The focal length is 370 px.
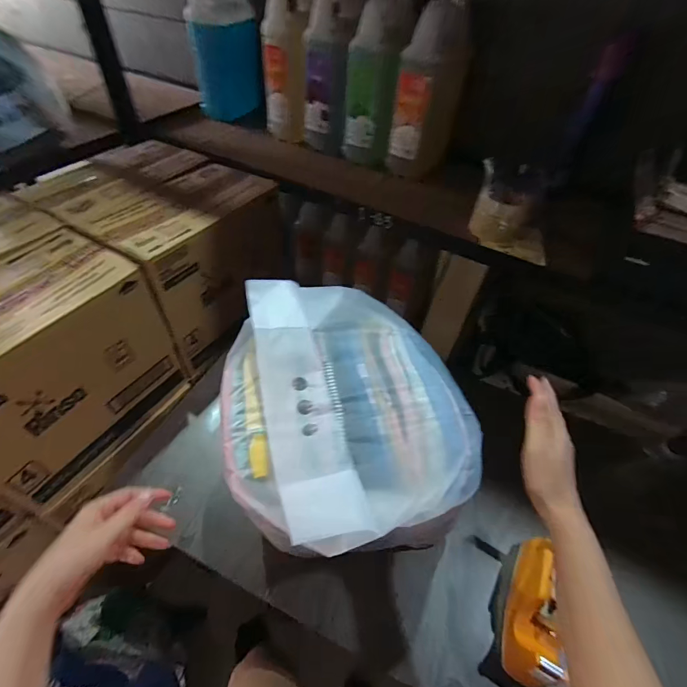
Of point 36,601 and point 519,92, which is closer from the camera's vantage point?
point 36,601

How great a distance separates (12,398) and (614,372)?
1091mm

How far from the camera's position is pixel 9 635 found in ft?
0.954

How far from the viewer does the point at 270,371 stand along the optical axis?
0.446 metres

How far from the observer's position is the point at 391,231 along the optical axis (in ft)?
3.572

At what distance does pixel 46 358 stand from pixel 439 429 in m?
0.601

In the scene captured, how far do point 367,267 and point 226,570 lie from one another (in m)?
0.928

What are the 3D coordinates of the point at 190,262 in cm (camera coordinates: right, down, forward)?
(-32.0, -16.7, 75.6)

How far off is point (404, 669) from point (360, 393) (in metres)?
0.428

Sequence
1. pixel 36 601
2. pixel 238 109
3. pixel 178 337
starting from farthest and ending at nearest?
pixel 238 109
pixel 178 337
pixel 36 601

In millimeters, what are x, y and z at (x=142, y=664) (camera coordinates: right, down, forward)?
(-467, 743, 788)

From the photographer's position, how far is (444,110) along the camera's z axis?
2.943 ft

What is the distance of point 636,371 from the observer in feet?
2.468

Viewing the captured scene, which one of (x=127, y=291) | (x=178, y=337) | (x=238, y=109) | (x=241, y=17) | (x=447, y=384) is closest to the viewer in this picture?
(x=447, y=384)

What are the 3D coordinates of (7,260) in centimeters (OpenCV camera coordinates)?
(-61.1, -14.9, 64.4)

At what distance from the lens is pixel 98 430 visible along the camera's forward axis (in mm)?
715

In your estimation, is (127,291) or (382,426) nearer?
(382,426)

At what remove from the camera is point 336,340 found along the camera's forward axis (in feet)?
1.639

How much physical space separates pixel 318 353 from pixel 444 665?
49.7 cm

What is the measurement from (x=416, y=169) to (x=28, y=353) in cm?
89.9

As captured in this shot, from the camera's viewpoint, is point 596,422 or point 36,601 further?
point 596,422

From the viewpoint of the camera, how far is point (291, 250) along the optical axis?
129.2 centimetres

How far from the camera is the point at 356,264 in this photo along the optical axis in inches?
48.74
